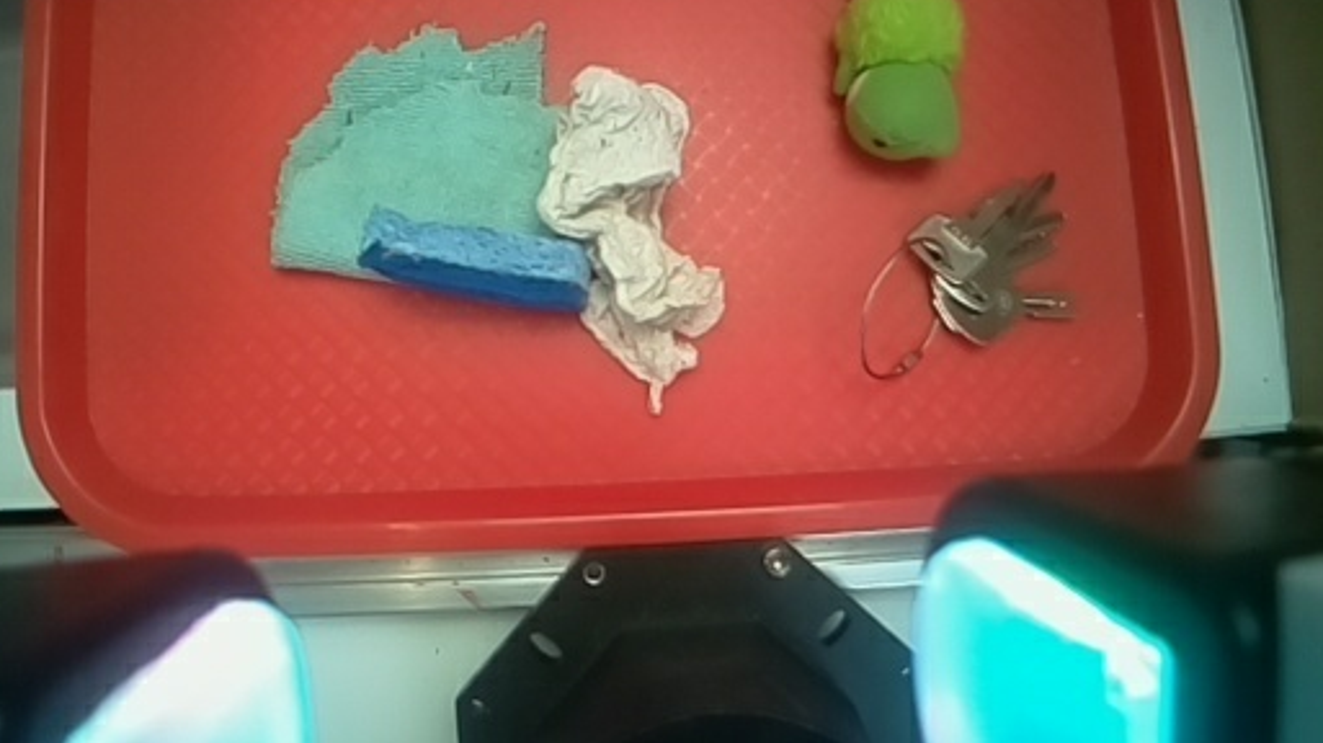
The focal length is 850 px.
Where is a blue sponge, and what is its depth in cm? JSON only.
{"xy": [475, 261], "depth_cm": 26.4}
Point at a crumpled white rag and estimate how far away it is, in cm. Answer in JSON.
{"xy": [625, 215], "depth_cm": 27.5}
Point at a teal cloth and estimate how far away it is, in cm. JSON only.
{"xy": [406, 150], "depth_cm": 29.4}
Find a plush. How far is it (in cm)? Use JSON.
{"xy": [898, 60], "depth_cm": 27.3}
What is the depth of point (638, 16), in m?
0.30
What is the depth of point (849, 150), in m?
0.30
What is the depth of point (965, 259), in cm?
29.1
